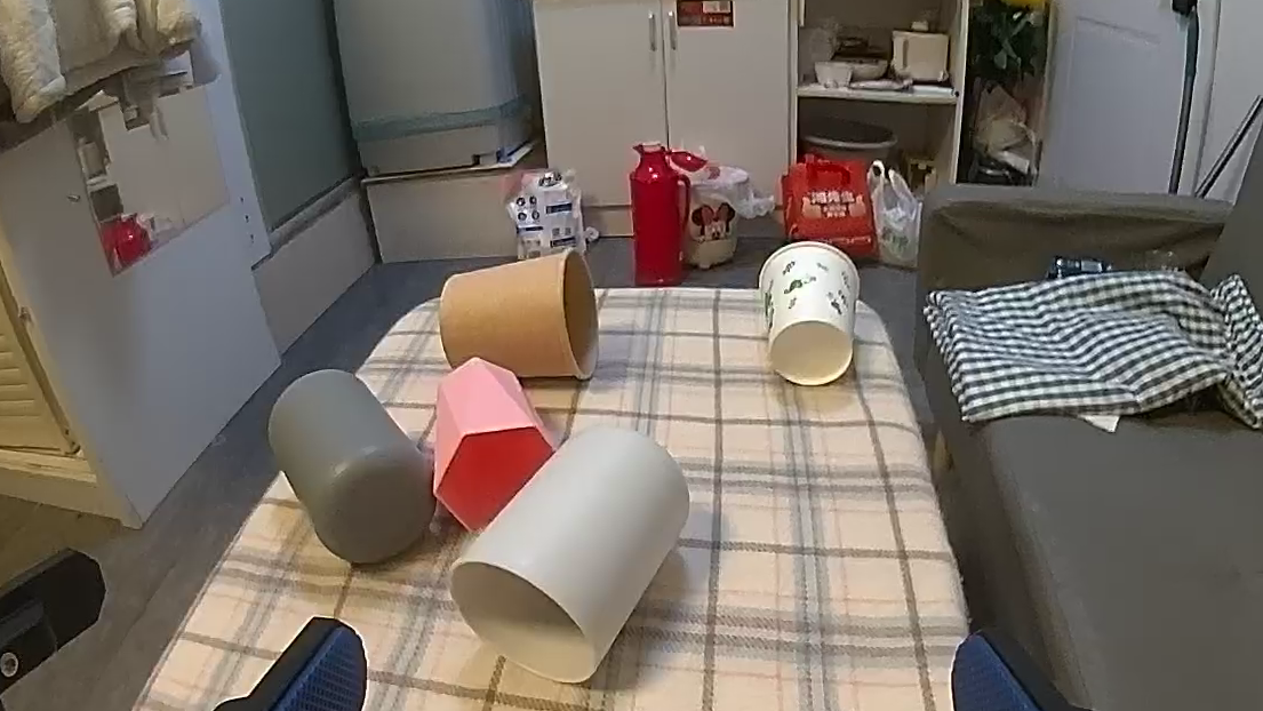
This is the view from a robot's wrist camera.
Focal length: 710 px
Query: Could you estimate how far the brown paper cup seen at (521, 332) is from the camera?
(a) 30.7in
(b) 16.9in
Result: b
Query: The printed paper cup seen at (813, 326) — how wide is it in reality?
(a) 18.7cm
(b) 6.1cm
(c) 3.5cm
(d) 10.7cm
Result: b
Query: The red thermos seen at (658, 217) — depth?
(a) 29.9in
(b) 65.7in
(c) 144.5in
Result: b
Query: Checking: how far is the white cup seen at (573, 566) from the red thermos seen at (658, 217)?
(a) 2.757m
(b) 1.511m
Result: b
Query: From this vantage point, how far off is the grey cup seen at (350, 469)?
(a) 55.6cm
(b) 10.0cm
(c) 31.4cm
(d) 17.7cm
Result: c
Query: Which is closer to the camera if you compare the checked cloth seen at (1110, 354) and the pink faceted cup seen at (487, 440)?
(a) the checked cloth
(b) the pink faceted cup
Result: b
